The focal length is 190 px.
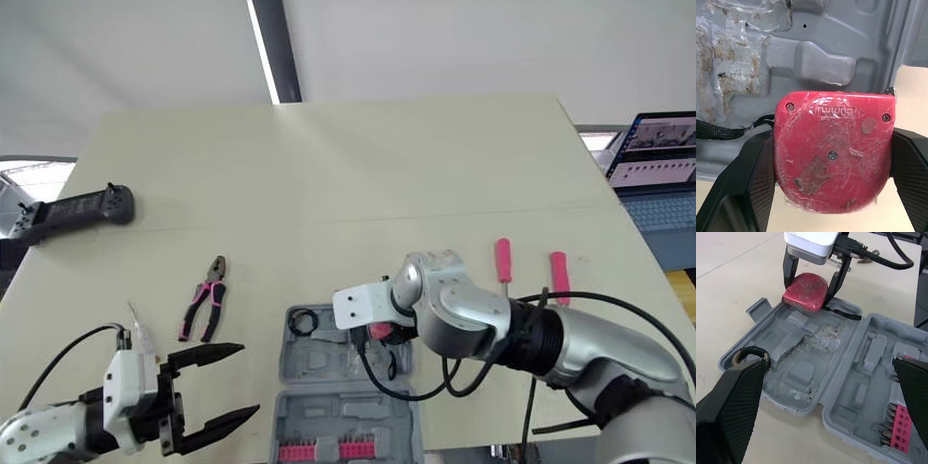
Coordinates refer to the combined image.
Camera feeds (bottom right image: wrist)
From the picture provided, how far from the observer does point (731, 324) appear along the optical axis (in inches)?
11.17

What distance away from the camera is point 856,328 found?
0.905 feet

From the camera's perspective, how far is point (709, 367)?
230mm

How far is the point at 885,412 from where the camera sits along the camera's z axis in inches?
8.00

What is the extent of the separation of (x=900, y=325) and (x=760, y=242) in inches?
16.45

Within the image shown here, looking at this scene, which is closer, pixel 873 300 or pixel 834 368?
pixel 834 368

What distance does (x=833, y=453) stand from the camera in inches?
7.03

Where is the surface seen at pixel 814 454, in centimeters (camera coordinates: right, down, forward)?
(0.2, 10.0, 17.6)

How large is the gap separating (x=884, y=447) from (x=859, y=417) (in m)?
0.038

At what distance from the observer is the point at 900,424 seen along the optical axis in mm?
185

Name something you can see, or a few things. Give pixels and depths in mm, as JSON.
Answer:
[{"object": "red tape measure", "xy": [805, 292], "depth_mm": 279}]

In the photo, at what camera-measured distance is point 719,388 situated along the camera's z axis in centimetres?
6.7

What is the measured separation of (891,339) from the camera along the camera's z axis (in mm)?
280

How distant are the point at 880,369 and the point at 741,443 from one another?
0.663 ft

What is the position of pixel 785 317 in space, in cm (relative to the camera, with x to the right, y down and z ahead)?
(-4.0, -4.5, 28.7)

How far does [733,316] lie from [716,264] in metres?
0.180

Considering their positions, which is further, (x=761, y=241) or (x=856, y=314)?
(x=761, y=241)

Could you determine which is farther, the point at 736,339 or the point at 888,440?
the point at 736,339
